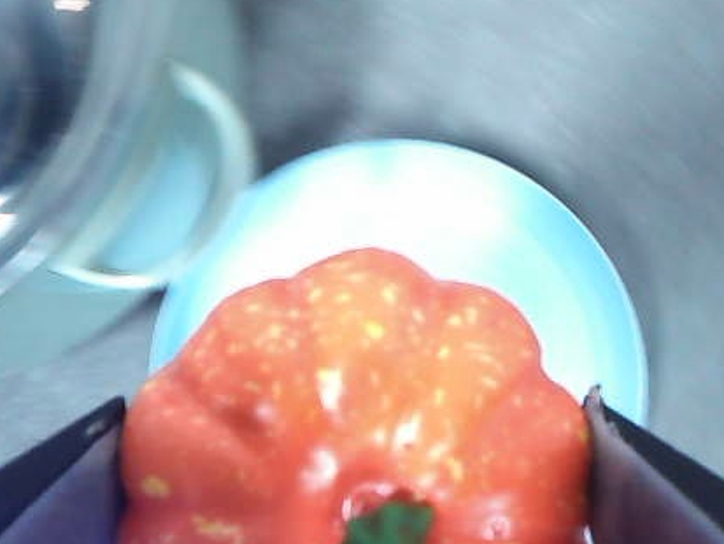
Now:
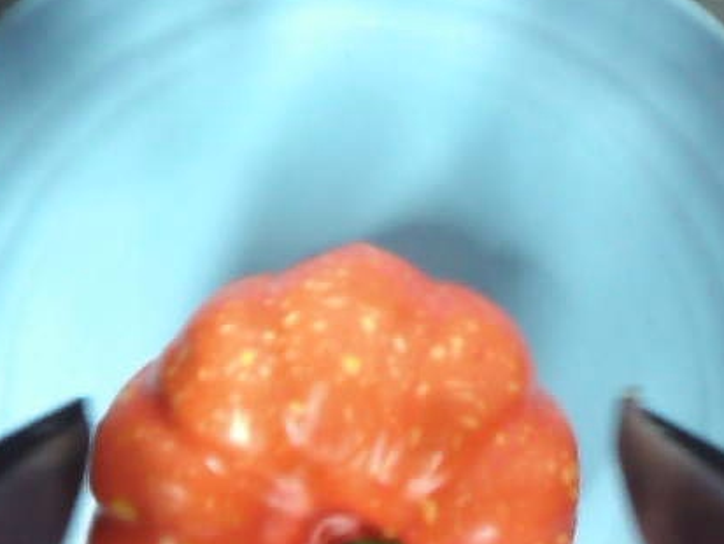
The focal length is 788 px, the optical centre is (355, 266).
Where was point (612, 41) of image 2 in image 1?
[559, 228]
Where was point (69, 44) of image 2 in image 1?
[307, 186]
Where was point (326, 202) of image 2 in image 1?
hidden
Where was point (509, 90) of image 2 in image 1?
[508, 238]
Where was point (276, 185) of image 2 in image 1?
hidden
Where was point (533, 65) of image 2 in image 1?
[521, 230]
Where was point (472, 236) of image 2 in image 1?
hidden
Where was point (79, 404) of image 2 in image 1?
on the gripper
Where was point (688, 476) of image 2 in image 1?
on the gripper
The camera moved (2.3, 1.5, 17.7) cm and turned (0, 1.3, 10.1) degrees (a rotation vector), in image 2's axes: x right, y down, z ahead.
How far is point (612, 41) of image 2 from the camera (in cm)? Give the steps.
Match in image 1: (559, 228)
Lens distortion: small
Corrected for the turn = (559, 228) rotated by (0, -1.3, -10.1) degrees = (530, 195)
Disparity in y = 195 − 41 = 154 px
Pixels from centre = 195 − 266 = -71 px
Depth = (focal length × move down − pixels from centre × move ahead) ÷ disparity = (788 × 1.5 − (-71) × 17.7) ÷ 154 = (1182 − (-1256.7)) ÷ 154 = 2438.7 ÷ 154 = 15.8 cm
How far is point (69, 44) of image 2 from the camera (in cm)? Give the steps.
Match in image 1: (307, 186)
Lens distortion: small
Corrected for the turn = (307, 186) rotated by (0, -1.3, -10.1) degrees = (276, 197)
Disparity in x = 276 − 69 = 207 px
Pixels from centre = 276 − 355 = -79 px
Depth = (focal length × move right − pixels from centre × move ahead) ÷ disparity = (788 × 2.3 − (-79) × 17.7) ÷ 207 = (1812.4 − (-1398.3)) ÷ 207 = 3210.7 ÷ 207 = 15.5 cm
